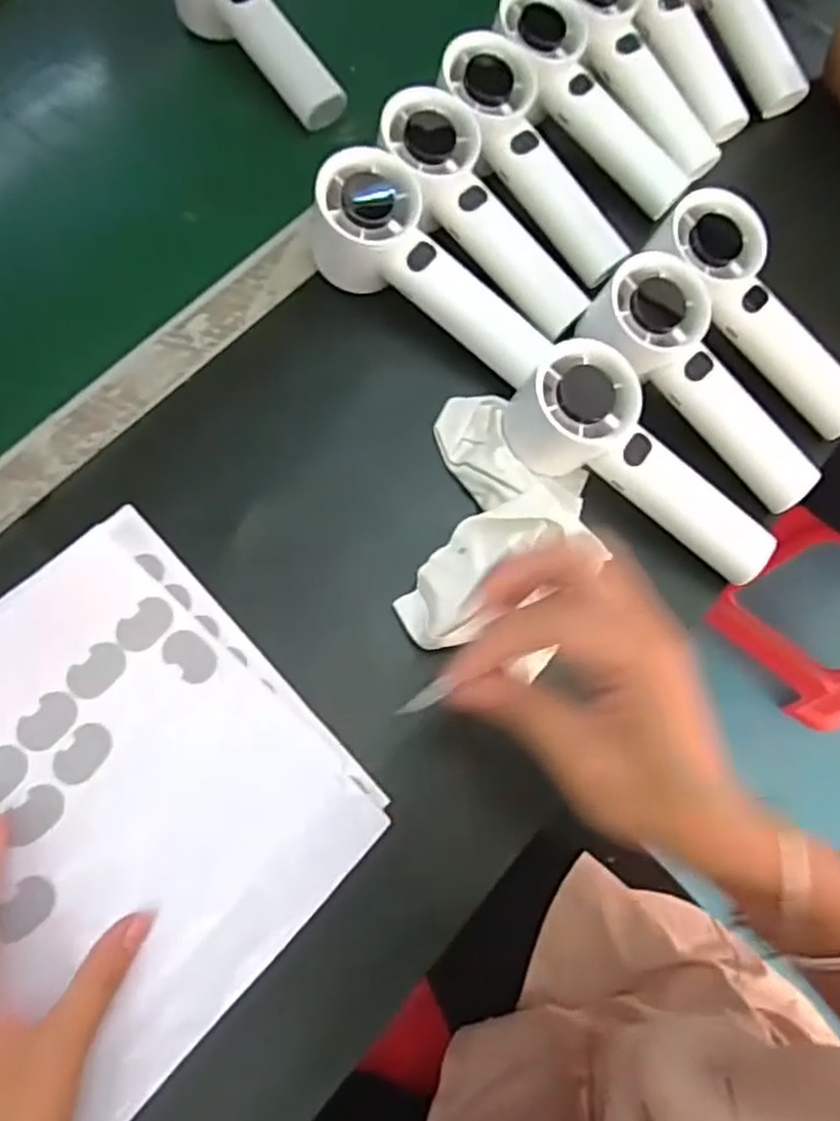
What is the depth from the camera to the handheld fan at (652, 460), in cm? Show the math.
Edges: (575, 343), (762, 568)
Physical span parallel to the image plane ≈ 15.7 cm
Span in pixels = √((762 - 575)² + (568 - 343)²) = 293 px
Focal length ≈ 730 px
Distance from the camera = focal length · physical span / span in pixels = 730 · 15.7 / 293 = 39.1 cm
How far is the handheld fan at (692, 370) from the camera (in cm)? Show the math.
Edges: (605, 285), (819, 479)
Physical span parallel to the image plane ≈ 16.2 cm
Span in pixels = √((819 - 605)² + (479 - 285)²) = 289 px
Distance from the camera = focal length · physical span / span in pixels = 730 · 16.2 / 289 = 40.9 cm
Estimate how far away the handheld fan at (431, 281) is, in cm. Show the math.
Edges: (327, 158), (514, 389)
Physical span parallel to the image plane ≈ 16.8 cm
Span in pixels = √((514 - 327)² + (389 - 158)²) = 297 px
Distance from the camera = focal length · physical span / span in pixels = 730 · 16.8 / 297 = 41.3 cm
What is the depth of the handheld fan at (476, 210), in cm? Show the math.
Edges: (400, 92), (564, 333)
Physical span parallel to the image plane ≈ 17.1 cm
Span in pixels = √((564 - 400)² + (333 - 92)²) = 292 px
Distance from the camera = focal length · physical span / span in pixels = 730 · 17.1 / 292 = 42.8 cm
